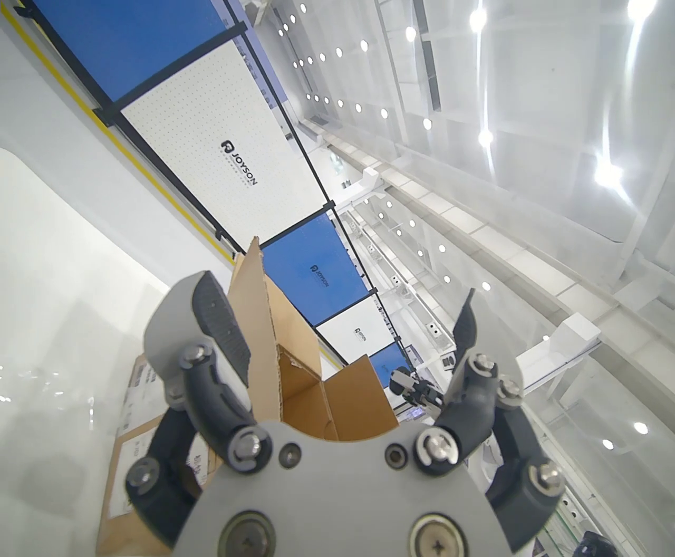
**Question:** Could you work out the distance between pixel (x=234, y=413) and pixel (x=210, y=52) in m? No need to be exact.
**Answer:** 2.5 m

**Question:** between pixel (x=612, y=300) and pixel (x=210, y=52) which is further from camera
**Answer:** Pixel (x=612, y=300)

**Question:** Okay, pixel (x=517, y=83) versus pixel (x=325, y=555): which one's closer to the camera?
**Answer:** Pixel (x=325, y=555)

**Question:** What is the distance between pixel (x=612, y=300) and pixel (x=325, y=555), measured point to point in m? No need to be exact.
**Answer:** 6.2 m

